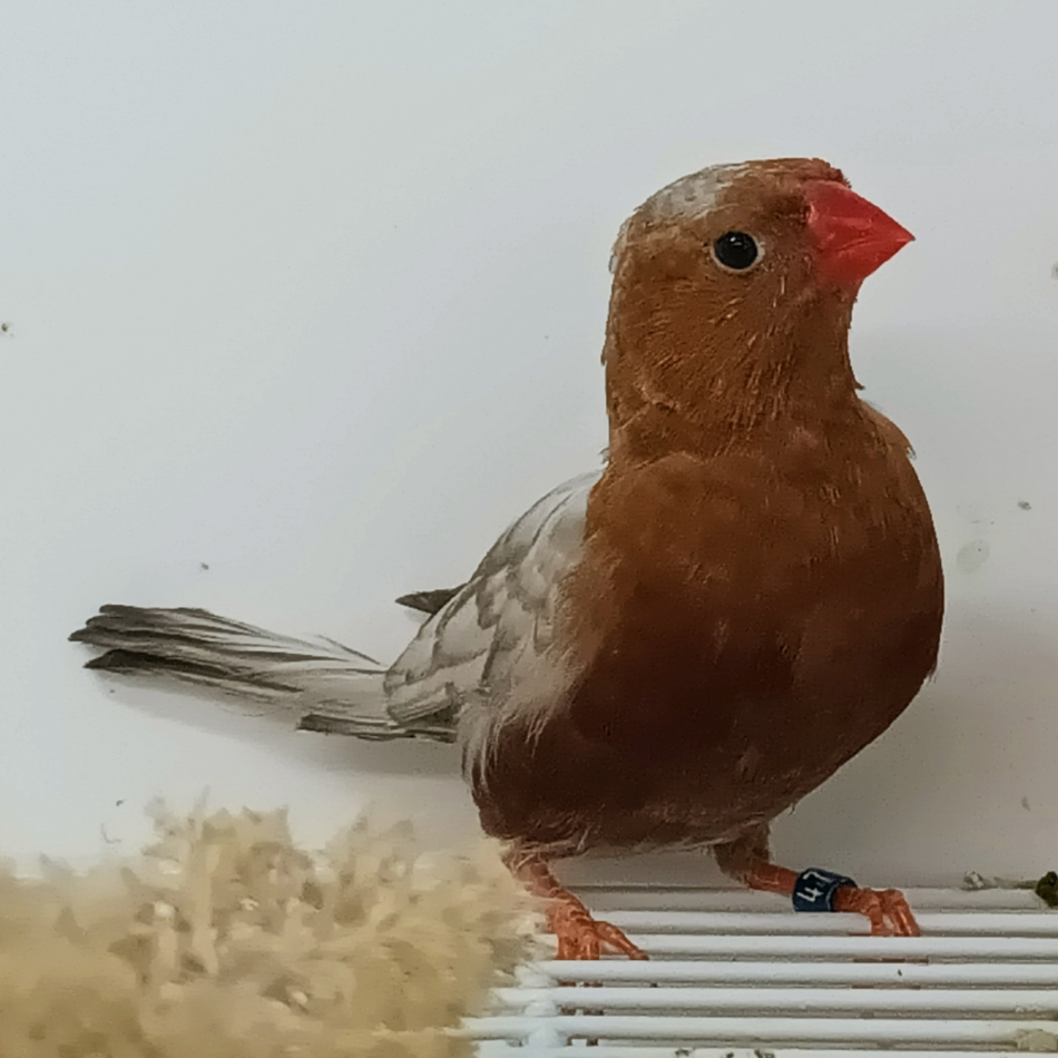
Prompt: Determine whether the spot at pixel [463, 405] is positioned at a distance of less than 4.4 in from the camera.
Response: no

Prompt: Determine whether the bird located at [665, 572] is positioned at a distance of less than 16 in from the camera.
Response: yes

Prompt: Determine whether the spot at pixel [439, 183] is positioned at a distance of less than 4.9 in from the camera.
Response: no

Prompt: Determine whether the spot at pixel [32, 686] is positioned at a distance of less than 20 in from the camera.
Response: yes

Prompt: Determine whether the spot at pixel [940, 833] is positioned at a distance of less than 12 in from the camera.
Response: yes

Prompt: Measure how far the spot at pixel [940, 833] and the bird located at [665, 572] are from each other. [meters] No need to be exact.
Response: 0.06 m

